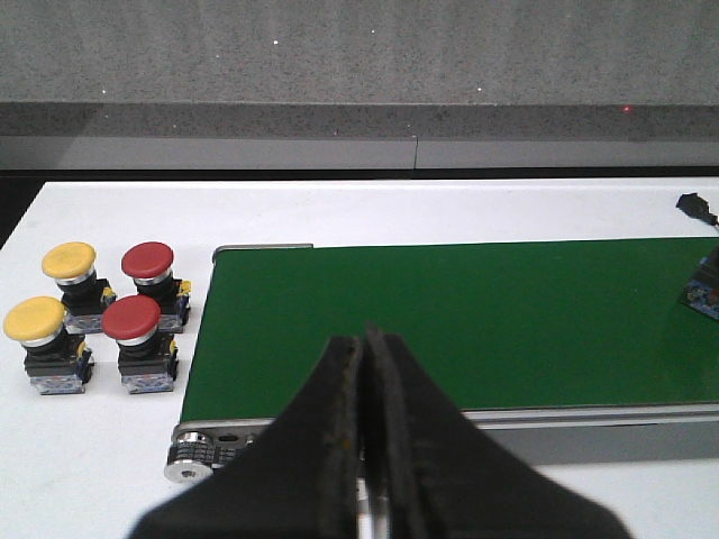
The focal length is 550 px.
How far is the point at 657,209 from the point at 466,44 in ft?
0.95

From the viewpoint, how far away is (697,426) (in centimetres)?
35.0

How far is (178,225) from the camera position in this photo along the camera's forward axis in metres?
0.57

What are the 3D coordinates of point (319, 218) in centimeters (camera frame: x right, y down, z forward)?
(-4.3, -2.8, 57.6)

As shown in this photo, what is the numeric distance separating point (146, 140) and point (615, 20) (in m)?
0.61

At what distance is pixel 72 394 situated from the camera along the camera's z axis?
41.6cm

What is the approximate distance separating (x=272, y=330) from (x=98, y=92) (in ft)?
1.17

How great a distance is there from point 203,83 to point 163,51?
104mm

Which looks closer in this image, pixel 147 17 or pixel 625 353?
pixel 625 353

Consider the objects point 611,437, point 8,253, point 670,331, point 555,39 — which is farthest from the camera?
point 555,39

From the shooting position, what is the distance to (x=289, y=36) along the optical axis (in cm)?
68.8

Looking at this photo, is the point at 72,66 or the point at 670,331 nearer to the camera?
the point at 670,331

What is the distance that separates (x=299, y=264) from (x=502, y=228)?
240mm

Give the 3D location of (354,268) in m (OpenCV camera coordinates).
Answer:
(-0.005, 0.019, 0.424)

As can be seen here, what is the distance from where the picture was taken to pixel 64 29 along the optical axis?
69.5 centimetres

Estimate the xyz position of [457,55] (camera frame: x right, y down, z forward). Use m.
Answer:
(0.114, -0.222, 0.650)

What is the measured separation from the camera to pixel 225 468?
2.54 inches

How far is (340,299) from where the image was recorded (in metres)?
0.40

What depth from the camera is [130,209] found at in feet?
1.92

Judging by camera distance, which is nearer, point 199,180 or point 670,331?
point 670,331

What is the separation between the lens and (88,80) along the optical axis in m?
0.59

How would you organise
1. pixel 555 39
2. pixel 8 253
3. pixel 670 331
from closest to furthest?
pixel 670 331, pixel 8 253, pixel 555 39

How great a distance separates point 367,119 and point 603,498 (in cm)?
39.4
